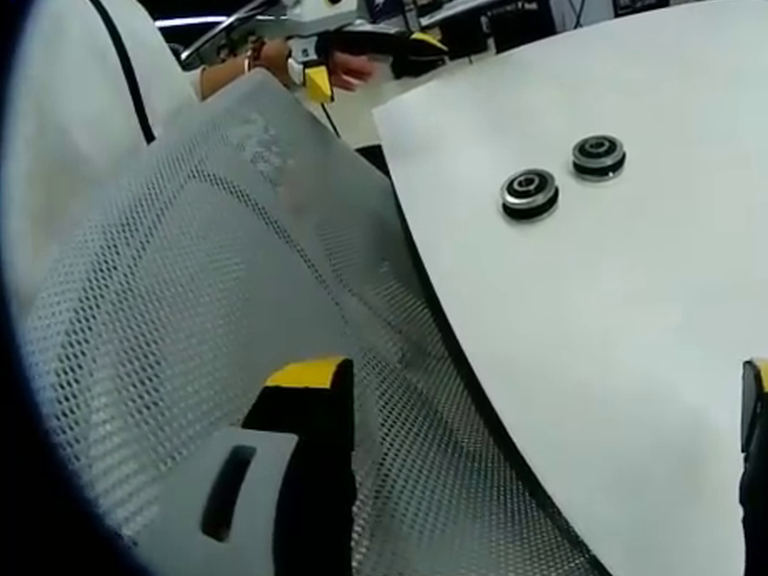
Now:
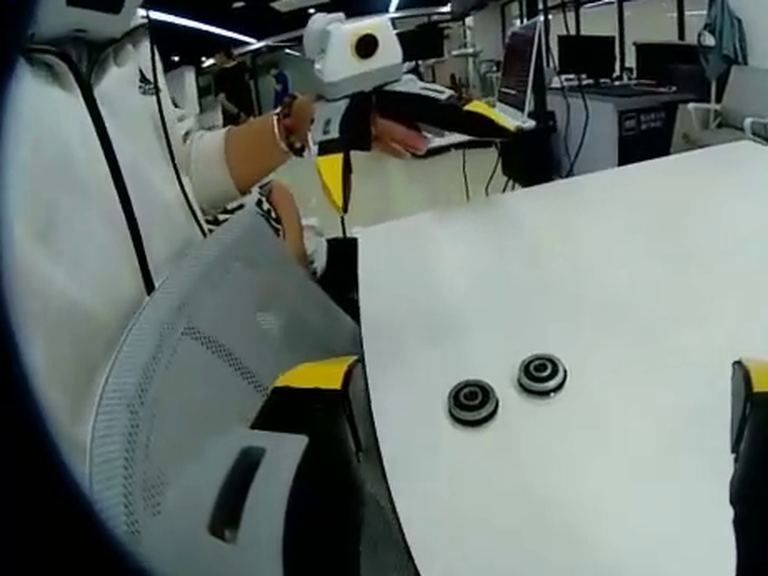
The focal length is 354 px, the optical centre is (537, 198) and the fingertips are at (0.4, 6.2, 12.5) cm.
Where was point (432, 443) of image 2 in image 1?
[487, 244]
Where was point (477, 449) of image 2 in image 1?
[537, 243]
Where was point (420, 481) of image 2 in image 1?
[479, 292]
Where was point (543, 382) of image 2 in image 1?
[601, 157]
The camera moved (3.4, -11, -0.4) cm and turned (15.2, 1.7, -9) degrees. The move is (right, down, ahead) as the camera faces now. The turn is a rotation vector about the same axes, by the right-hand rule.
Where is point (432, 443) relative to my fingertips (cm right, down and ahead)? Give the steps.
Same point in image 1: (487, 244)
Lens distortion: too large to triangulate
Estimated depth ≈ 23.1 cm
Right of the camera ≈ -8.7 cm
Down from the camera ≈ 20.2 cm
From the fingertips = (right, down, depth) - fingertips = (-8.7, 20.2, 23.1) - (0.4, 6.2, 12.5) = (-9.1, 14.0, 10.6) cm
If I closed now, would that point be between the fingertips? no
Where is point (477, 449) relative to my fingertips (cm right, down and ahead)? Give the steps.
Same point in image 1: (537, 243)
Lens distortion: too large to triangulate
Estimated depth ≈ 22.9 cm
Right of the camera ≈ -4.8 cm
Down from the camera ≈ 20.1 cm
From the fingertips = (right, down, depth) - fingertips = (-4.8, 20.1, 22.9) - (0.4, 6.2, 12.5) = (-5.2, 13.9, 10.4) cm
If I closed now, would that point be between the fingertips? no
